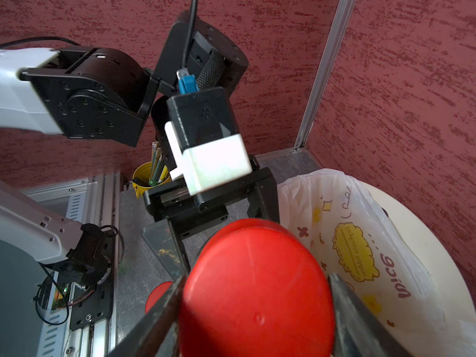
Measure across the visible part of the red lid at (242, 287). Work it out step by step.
Actual span ≈ 5.8 cm
Edge pixels: (184, 287), (329, 287)
Apparent span = 329 − 184 = 145 px
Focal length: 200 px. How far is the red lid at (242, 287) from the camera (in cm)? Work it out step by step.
Distance from the camera = focal length × actual span / apparent span = 200 × 5.8 / 145 = 8.0 cm
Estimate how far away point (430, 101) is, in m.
0.454
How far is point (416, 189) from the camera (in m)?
0.523
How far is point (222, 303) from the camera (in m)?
0.076
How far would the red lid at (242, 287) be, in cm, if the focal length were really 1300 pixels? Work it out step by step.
Distance from the camera = focal length × actual span / apparent span = 1300 × 5.8 / 145 = 52.0 cm
